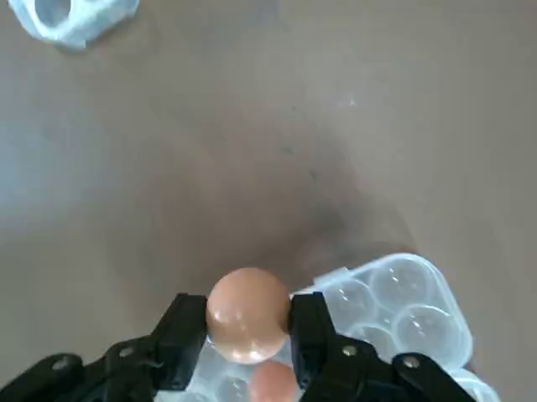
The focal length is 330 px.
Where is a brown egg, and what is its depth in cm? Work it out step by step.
Location: (248, 305)
Endpoints: (248, 268), (248, 363)
Apparent size = 363 − 268 = 95 px
True size ≈ 3.6 cm
Depth = focal length × true size ÷ apparent size = 330 × 3.6 ÷ 95 = 12.5 cm
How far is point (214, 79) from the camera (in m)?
0.295
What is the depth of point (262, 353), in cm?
12.3
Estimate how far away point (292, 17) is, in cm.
27.5
